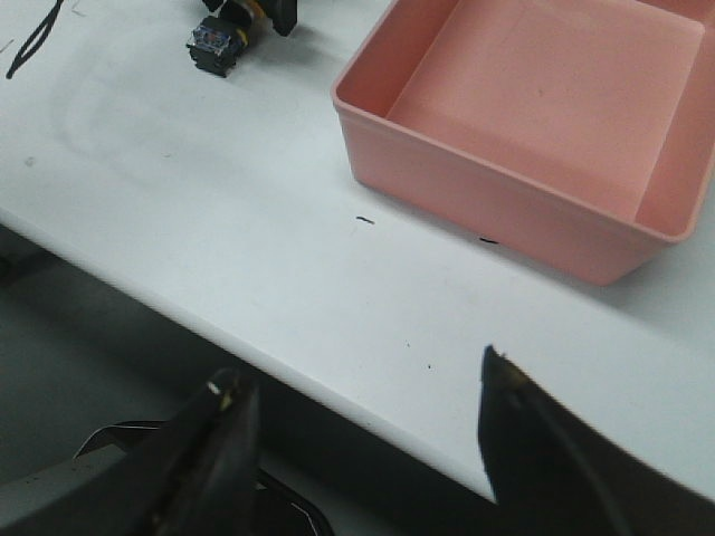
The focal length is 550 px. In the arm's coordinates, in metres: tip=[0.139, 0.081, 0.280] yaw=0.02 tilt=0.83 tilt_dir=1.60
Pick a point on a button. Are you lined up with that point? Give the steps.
Button: pixel (225, 38)
Where the gripper would land, going straight down: (376, 522)
Error right in the picture ≈ -0.120 m
Error up in the picture ≈ 0.367 m
Picture right, in the arm's axes = (cos(yaw), sin(yaw)) = (cos(0.02), sin(0.02)) = (1.000, 0.020)
Picture up, in the arm's axes = (-sin(yaw), cos(yaw)) = (-0.020, 1.000)
Move = error right × picture right + error up × picture up = -0.120 × (1.000, 0.020) + 0.367 × (-0.020, 1.000) = (-0.127, 0.365) m
New position = tip + move = (0.139, 0.081) + (-0.127, 0.365) = (0.012, 0.446) m
Distance to move = √((-0.127)² + 0.365²) = 0.386 m
Lined up (within 0.02 m)? 0.386 ≥ 0.02, so no
